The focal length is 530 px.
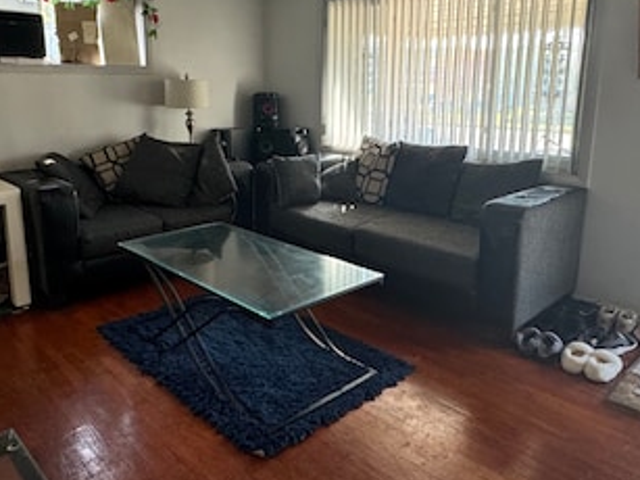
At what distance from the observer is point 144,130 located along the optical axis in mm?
4005

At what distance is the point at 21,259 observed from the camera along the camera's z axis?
2902 mm

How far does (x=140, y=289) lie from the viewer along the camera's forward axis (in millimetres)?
3300

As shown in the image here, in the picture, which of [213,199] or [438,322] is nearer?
[438,322]

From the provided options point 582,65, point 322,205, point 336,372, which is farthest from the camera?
point 322,205

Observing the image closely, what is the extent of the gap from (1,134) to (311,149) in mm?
2341

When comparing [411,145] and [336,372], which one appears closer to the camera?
[336,372]

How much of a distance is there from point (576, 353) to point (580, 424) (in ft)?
1.49

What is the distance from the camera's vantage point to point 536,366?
2.59 meters

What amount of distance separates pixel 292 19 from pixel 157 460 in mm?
3672

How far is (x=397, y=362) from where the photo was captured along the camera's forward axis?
255 centimetres

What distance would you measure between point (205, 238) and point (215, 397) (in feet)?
3.04

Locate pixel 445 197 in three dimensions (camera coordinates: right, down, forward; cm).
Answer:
(78, -29, 333)

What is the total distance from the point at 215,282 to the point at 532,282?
5.21 feet

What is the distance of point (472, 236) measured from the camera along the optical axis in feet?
9.79

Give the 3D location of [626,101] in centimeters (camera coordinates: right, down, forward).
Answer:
(161, -75, 281)

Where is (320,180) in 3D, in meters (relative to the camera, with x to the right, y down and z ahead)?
(-0.01, -0.45, 3.79)

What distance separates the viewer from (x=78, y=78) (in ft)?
11.6

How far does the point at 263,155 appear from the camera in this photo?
4392mm

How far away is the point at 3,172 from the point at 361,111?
8.56 feet

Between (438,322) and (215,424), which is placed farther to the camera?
(438,322)

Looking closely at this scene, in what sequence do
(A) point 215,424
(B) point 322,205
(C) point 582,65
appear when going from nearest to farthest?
(A) point 215,424 < (C) point 582,65 < (B) point 322,205

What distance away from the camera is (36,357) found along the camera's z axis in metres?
2.49
